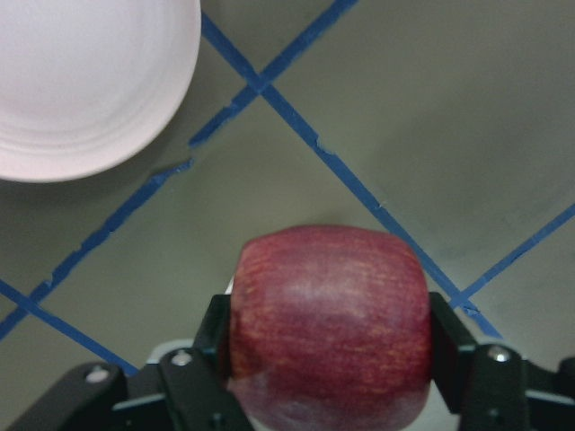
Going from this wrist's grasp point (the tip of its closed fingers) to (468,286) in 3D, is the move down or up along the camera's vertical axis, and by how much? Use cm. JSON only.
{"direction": "down", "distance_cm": 2.3}

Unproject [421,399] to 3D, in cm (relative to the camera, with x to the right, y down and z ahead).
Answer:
(4.0, 5.8, 13.2)

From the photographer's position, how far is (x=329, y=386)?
0.122 m

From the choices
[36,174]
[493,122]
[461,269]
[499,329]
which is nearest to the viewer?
[36,174]

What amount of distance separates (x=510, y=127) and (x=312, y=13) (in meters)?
0.164

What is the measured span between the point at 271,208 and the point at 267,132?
0.056 metres

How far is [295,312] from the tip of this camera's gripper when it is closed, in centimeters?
3.6

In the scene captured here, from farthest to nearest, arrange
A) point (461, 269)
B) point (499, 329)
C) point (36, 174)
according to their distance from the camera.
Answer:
point (499, 329) → point (461, 269) → point (36, 174)

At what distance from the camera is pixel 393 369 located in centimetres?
12.4

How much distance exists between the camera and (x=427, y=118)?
295 mm

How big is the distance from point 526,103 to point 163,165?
259mm

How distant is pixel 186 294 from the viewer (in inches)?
12.82

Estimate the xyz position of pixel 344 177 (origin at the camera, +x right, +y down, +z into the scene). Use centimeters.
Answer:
(3.6, -2.7, 30.4)

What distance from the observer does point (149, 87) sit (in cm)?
25.7

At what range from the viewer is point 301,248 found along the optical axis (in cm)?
14.1

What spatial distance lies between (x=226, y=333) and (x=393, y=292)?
55 mm

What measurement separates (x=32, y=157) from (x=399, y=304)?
0.239 m

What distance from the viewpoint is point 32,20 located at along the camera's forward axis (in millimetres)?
242

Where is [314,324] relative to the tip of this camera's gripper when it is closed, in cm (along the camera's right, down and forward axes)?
(-0.6, -0.6, -3.5)

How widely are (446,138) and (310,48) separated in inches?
4.59

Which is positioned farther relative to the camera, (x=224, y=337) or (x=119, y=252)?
(x=119, y=252)

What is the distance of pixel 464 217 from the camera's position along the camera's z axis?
0.328 meters

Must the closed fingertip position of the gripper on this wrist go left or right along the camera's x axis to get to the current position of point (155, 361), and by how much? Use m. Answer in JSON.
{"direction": "left", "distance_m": 0.047}

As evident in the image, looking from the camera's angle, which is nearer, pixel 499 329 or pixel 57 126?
pixel 57 126

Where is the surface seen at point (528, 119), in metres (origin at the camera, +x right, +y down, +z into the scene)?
(0.169, -0.068, 0.304)

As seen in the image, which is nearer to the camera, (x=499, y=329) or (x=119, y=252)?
(x=119, y=252)

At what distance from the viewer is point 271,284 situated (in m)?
0.132
